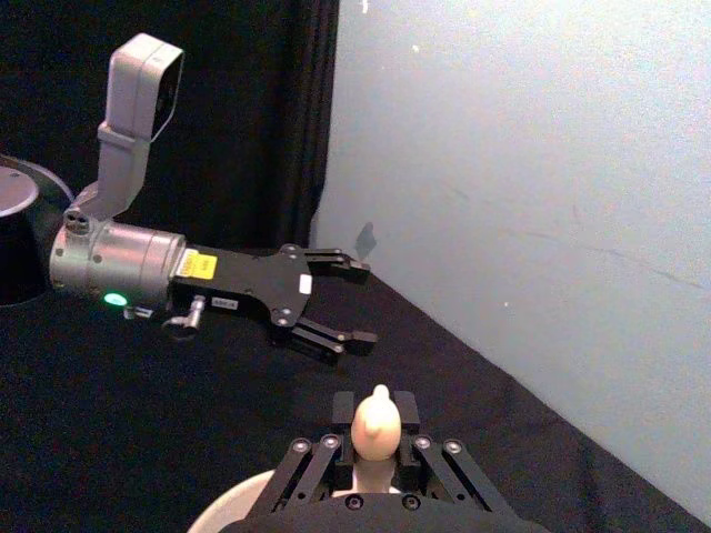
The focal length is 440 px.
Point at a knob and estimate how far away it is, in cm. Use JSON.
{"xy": [377, 424], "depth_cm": 13.3}
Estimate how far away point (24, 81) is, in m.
0.694
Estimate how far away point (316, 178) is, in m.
0.933
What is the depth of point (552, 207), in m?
0.467
